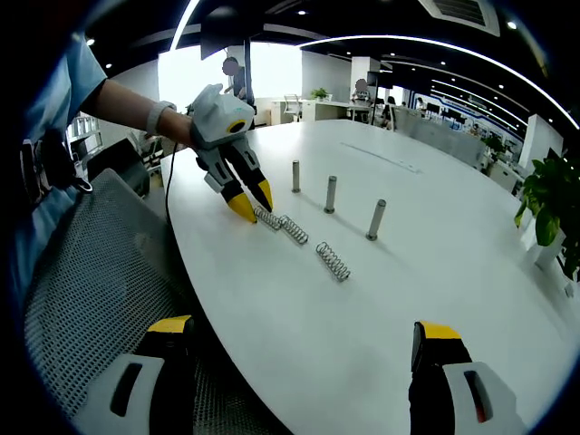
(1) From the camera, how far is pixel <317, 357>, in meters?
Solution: Around 0.140 m.
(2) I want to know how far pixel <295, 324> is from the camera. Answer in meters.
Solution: 0.165 m, roughly.
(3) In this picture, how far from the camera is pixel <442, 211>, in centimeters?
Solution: Somewhere near 31.2 cm.
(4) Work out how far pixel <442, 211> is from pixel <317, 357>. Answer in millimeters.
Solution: Around 360 mm.
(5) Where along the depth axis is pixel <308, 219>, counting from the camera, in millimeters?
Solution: I'd estimate 285 mm.
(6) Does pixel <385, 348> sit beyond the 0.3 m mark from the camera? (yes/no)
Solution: no
